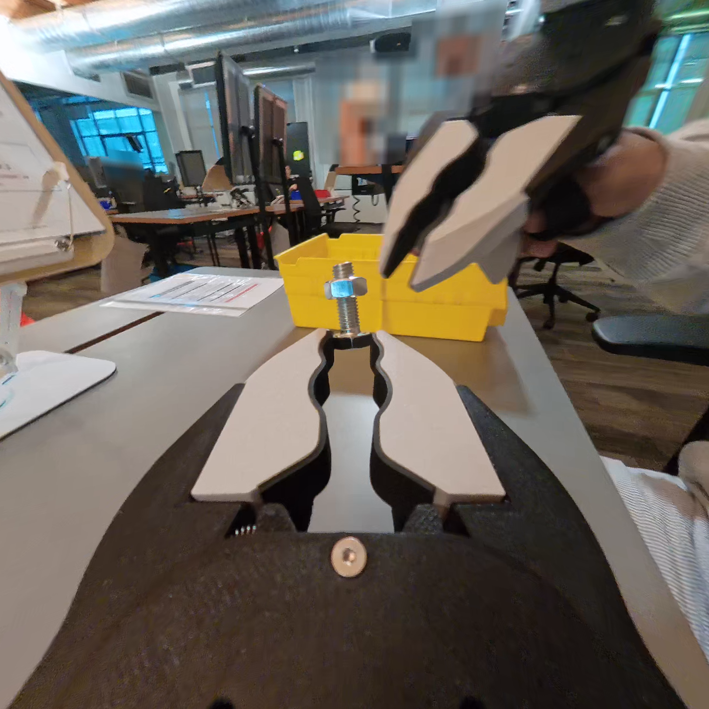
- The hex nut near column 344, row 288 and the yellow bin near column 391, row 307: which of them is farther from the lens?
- The yellow bin is deeper.
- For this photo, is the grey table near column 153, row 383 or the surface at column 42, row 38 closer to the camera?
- The closer one is the grey table near column 153, row 383.
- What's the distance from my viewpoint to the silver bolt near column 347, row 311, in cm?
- It's about 12.7 cm away.
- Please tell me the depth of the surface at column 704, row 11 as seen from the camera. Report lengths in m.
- The surface at column 704, row 11 sits about 3.284 m away.
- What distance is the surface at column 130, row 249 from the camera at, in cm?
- The camera is 229.8 cm from the surface at column 130, row 249.
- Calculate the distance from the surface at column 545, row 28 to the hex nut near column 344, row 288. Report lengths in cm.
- I get 16.9 cm.
